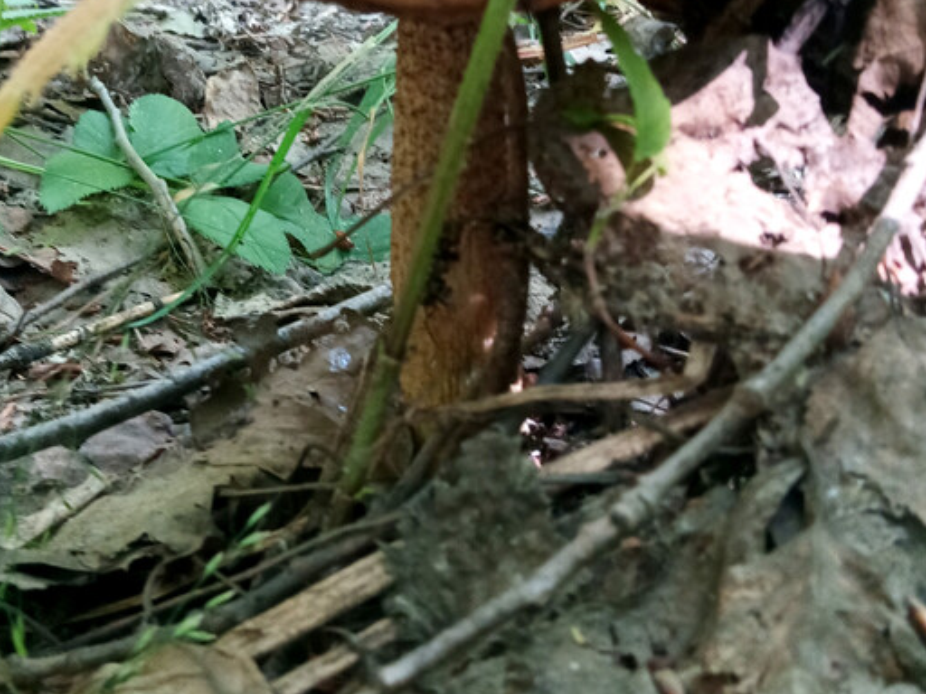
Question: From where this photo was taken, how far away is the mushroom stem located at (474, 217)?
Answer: approximately 25.0 cm

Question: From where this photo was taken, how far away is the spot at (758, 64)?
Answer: approximately 24.1 cm

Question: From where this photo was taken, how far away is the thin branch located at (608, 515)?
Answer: approximately 18.9 cm

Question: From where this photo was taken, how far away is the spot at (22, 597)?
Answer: approximately 23.6 cm

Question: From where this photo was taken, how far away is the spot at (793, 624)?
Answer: approximately 18.2 cm

